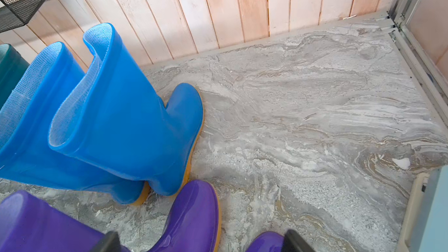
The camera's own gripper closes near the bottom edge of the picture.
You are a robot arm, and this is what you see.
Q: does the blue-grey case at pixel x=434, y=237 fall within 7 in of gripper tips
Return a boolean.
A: False
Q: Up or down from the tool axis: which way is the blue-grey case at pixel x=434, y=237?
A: Down
